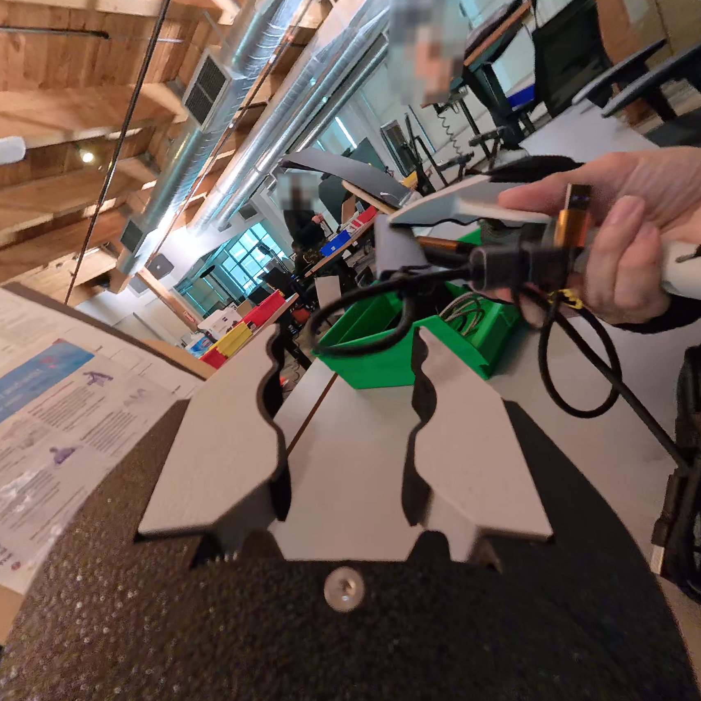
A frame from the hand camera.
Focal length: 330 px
The camera sees point 299,263 at a depth of 409 cm.
Of the two, point 586,650 and point 533,509, the one nearest the camera is point 586,650.
The camera is separated from point 250,394 by 9 cm.
From where the picture was taken, point 16,79 is about 280 cm away.
A string stretched from point 586,650 to point 16,79 would measure 454 cm.
